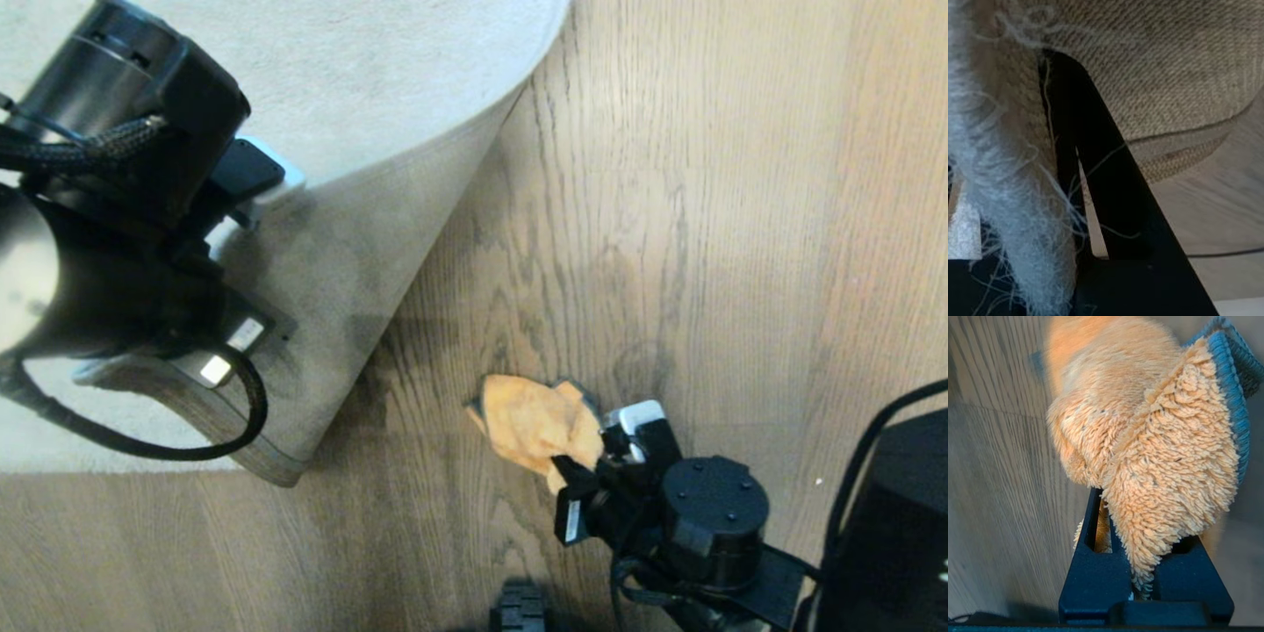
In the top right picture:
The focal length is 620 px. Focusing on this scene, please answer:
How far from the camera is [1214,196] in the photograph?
0.771 metres

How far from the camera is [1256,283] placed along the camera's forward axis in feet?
4.088

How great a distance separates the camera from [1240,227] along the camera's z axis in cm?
89.4

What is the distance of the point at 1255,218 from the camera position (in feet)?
2.812

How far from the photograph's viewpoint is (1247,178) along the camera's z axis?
2.342 feet
